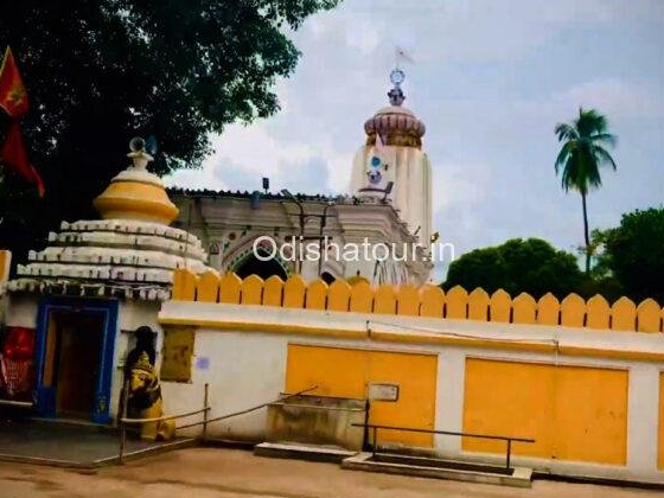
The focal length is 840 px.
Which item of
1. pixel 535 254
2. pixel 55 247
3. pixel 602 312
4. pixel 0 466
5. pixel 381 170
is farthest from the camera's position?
pixel 535 254

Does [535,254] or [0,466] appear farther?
[535,254]

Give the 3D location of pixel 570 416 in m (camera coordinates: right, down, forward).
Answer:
(3.05, 2.14, 10.63)

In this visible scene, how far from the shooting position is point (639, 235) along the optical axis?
29.0 m

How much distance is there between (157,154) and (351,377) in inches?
407

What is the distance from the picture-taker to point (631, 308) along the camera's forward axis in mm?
10674

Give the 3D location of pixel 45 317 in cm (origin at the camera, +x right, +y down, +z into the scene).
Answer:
(-425, 101, 1259)

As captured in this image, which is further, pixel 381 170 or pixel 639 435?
pixel 381 170

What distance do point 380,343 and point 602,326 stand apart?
2.91 m

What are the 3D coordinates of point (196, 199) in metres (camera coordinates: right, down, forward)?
(-3.76, -1.37, 23.39)

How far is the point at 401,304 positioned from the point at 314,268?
11489 mm

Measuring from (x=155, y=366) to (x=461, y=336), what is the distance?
4.36 m

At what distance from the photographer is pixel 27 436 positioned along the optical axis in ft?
35.9

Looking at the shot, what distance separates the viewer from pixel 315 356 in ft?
37.7

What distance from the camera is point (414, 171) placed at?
3551 centimetres

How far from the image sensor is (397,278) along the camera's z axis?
26.0 m

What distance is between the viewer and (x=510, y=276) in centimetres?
3599

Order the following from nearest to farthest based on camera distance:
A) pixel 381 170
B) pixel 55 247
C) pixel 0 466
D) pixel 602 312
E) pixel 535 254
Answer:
pixel 0 466 → pixel 602 312 → pixel 55 247 → pixel 381 170 → pixel 535 254

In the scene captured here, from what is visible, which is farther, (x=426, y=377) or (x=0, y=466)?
(x=426, y=377)

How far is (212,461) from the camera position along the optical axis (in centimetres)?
1022

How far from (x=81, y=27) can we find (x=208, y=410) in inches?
375

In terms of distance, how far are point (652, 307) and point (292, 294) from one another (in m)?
4.81

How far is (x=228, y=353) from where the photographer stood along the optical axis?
38.9 feet
